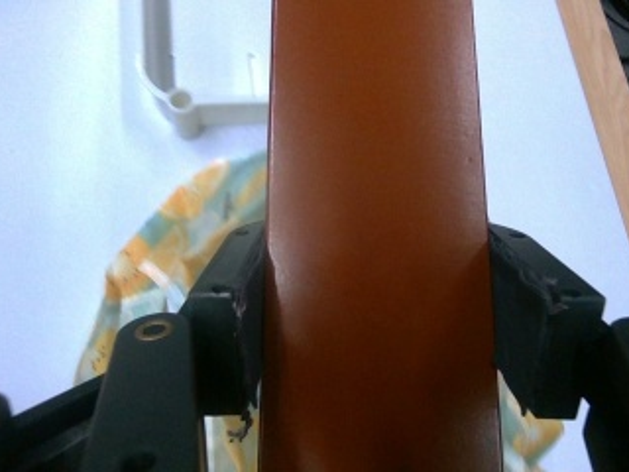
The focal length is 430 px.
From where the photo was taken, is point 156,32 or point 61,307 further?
point 156,32

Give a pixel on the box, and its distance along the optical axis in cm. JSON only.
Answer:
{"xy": [372, 148], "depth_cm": 8.3}

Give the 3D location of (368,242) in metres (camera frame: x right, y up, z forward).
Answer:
(0.010, -0.001, 0.080)

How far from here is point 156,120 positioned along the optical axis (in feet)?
0.953

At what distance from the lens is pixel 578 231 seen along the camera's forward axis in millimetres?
330

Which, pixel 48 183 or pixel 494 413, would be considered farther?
pixel 48 183

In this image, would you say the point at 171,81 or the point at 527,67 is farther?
the point at 527,67

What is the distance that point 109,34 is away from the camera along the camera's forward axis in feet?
0.987

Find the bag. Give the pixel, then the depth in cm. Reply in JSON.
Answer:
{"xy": [171, 244], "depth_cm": 25.1}

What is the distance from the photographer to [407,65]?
0.281 ft

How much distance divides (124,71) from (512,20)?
326 millimetres

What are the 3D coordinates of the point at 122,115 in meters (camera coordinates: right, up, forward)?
(-0.127, 0.080, 0.287)

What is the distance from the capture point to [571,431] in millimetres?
288

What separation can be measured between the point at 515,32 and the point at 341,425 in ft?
1.329

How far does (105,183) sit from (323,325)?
24.3 cm

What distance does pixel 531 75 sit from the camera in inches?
14.21

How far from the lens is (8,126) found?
27.3 cm

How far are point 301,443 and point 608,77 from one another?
479 mm

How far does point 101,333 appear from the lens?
0.250m
